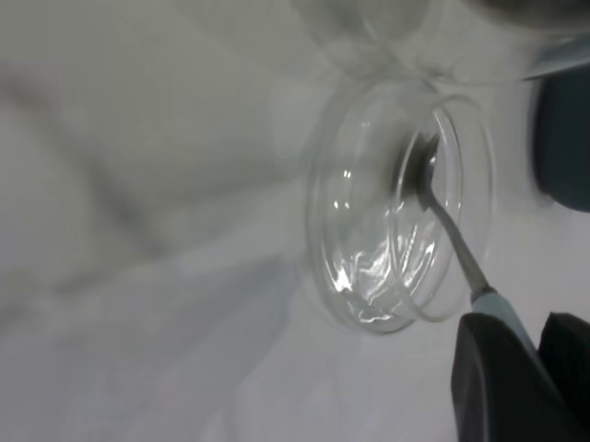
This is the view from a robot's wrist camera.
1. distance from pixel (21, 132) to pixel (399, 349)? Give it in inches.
about 6.3 in
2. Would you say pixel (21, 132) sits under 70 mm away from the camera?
no
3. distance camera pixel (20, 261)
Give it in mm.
about 107 mm
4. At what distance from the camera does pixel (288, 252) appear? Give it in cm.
about 16.5 cm
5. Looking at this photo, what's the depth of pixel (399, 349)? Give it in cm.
about 22.0 cm
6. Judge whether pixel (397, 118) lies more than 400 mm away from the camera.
no
